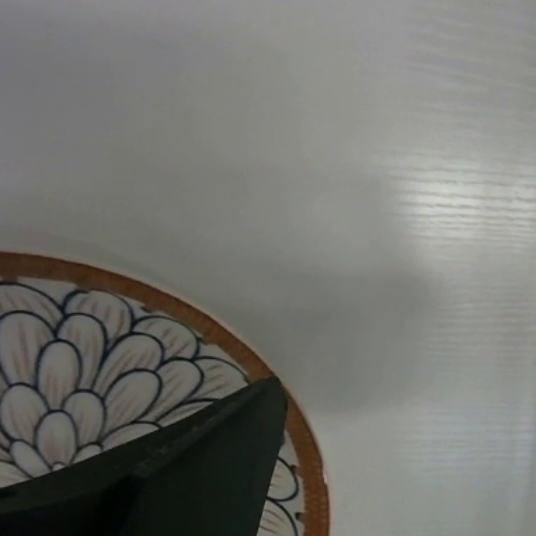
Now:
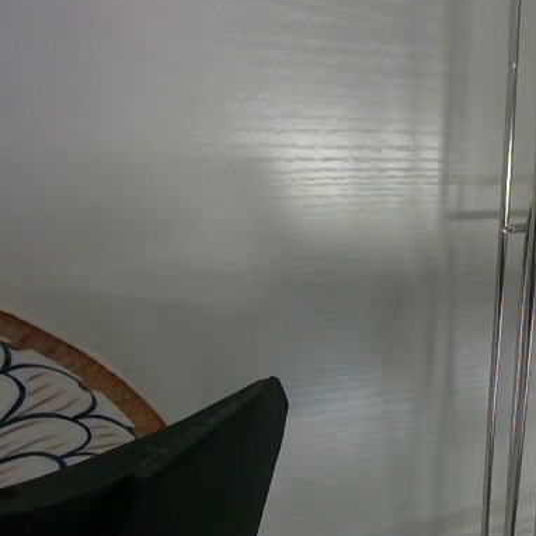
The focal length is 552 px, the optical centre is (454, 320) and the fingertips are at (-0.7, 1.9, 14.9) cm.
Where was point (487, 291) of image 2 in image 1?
out of view
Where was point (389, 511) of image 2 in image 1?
out of view
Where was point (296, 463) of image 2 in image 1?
[401, 478]
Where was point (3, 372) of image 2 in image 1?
[191, 361]
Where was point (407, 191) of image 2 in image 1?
[531, 239]
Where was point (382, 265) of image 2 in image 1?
[498, 304]
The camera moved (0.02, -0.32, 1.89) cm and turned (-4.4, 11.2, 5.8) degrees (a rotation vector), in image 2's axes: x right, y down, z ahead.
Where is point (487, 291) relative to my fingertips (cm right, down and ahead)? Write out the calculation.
Same point in image 1: out of view, so can't triangulate
Depth by eye ≈ 24.7 cm
Right of the camera = (x - centre x) · depth / focal length = (487 - 454) · 24.7 / 552 = 1.5 cm
Down from the camera = (y - centre y) · depth / focal length = (291 - 320) · 24.7 / 552 = -1.3 cm
From the fingertips = (right, down, depth) - fingertips = (1.5, -1.3, 24.7) - (-0.7, 1.9, 14.9) = (2.2, -3.2, 9.8) cm
Would closing now pinch that exact spot? no
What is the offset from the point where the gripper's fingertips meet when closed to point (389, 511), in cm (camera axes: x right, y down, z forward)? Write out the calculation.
Same point in image 1: out of view, so can't triangulate
Depth by eye ≈ 26.0 cm
Right of the camera = (x - centre x) · depth / focal length = (389 - 454) · 26.0 / 552 = -3.1 cm
Down from the camera = (y - centre y) · depth / focal length = (511 - 320) · 26.0 / 552 = 9.0 cm
From the fingertips = (right, down, depth) - fingertips = (-3.1, 9.0, 26.0) - (-0.7, 1.9, 14.9) = (-2.4, 7.1, 11.1) cm
Would closing now pinch that exact spot? no
